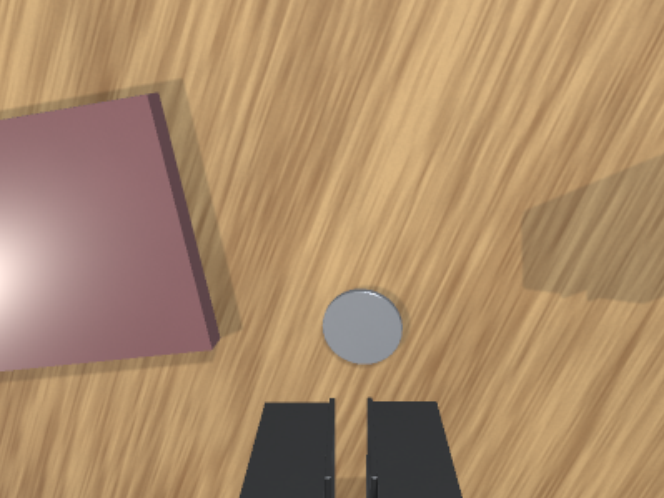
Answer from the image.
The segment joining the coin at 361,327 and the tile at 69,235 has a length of 7.9 centimetres.
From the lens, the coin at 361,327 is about 15.5 centimetres away.
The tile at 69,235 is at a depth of 15.5 centimetres.
